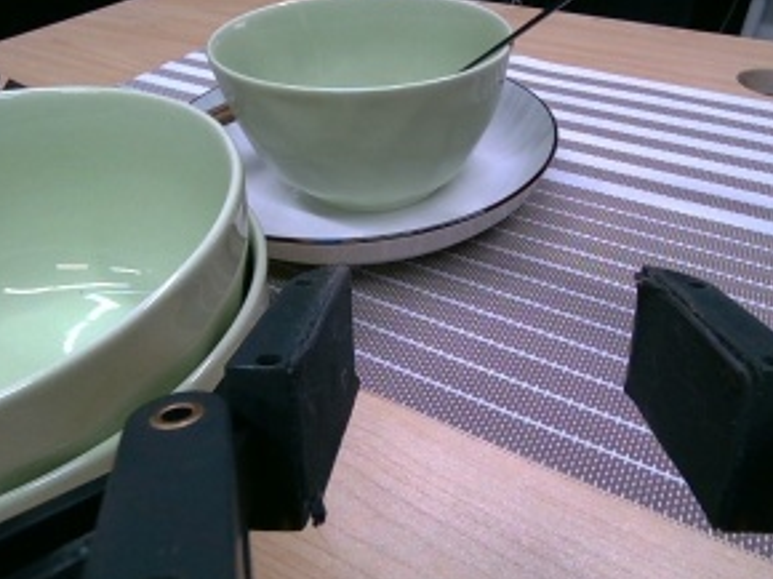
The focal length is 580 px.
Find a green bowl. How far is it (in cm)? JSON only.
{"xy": [363, 110], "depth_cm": 19.3}
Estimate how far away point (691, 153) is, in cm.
30.6
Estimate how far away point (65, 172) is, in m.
0.169
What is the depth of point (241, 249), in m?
0.126
